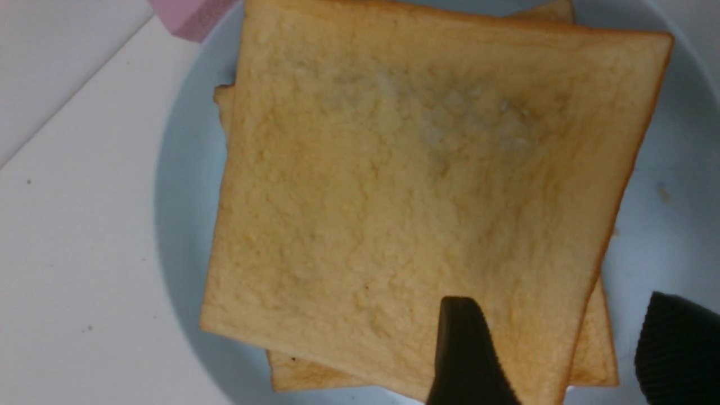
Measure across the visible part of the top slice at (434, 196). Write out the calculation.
True size ≈ 12.3 cm
Endpoints: (222, 182), (618, 209)
Size in pixels = √((618 - 222)² + (209 - 182)²) = 397 px
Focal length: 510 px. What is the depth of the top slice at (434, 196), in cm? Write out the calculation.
Distance from the camera = focal length · true size / size in pixels = 510 · 12.3 / 397 = 15.8 cm
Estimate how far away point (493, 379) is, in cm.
8.8
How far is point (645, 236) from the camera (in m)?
0.163
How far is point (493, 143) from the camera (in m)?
0.150
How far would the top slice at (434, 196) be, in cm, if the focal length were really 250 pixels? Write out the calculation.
Distance from the camera = focal length · true size / size in pixels = 250 · 12.3 / 397 = 7.7 cm
